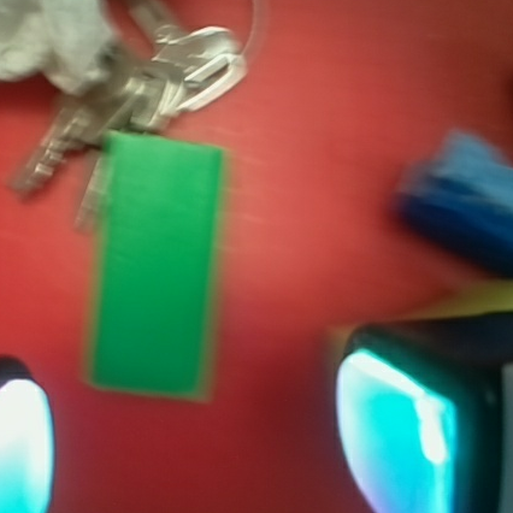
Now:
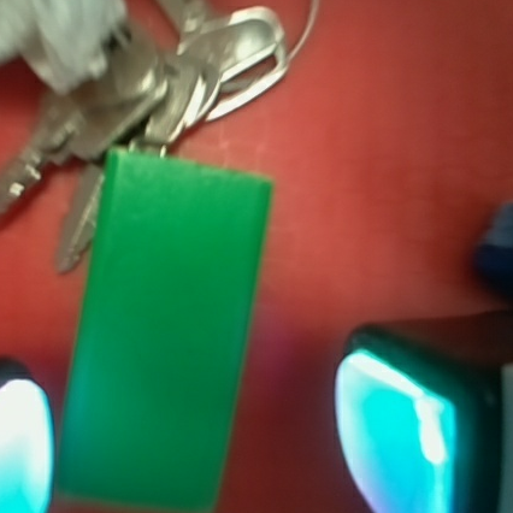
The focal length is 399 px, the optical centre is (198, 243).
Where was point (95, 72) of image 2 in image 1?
[93, 78]
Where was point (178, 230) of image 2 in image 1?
[157, 185]
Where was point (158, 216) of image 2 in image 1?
[142, 175]
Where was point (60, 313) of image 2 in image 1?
[75, 261]
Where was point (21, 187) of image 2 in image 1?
[44, 166]
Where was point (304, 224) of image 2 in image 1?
[256, 185]
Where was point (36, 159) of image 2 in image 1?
[54, 145]
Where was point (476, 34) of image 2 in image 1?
[389, 30]
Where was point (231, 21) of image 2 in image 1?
[192, 35]
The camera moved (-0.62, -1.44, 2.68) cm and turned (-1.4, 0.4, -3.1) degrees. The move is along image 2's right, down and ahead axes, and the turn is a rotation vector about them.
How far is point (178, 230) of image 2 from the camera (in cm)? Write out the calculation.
Match in image 1: (157, 185)
Lens distortion: small
With the camera's turn undone = (157, 185) rotated by (1.4, -0.4, 3.1) degrees = (157, 173)
Disparity in y = 173 - 230 = -57 px
Pixels from centre = 173 - 243 = -70 px
Depth = (focal length * move down - pixels from centre * move ahead) / disparity = (399 * (-1.44) - (-70) * 2.68) / (-57) = (-574.56 - (-187.6)) / (-57) = -386.96 / (-57) = 6.8 cm
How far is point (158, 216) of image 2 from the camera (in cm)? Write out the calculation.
Match in image 1: (142, 175)
Lens distortion: small
With the camera's turn undone = (142, 175) rotated by (1.4, -0.4, 3.1) degrees = (143, 162)
Disparity in y = 162 - 216 = -54 px
Pixels from centre = 162 - 243 = -81 px
Depth = (focal length * move down - pixels from centre * move ahead) / disparity = (399 * (-1.44) - (-81) * 2.68) / (-54) = (-574.56 - (-217.08)) / (-54) = -357.48 / (-54) = 6.6 cm
